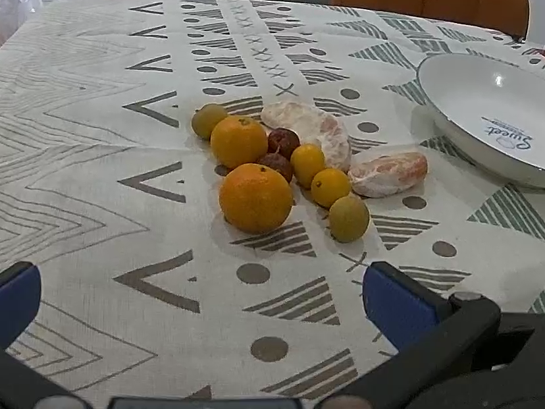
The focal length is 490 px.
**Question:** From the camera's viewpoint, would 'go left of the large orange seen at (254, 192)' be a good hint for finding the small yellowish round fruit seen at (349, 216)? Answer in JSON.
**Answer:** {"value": "no"}

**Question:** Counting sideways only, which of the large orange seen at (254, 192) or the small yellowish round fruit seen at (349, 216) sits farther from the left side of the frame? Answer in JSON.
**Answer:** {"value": "the small yellowish round fruit"}

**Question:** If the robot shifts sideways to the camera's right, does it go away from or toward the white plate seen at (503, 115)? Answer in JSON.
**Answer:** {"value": "toward"}

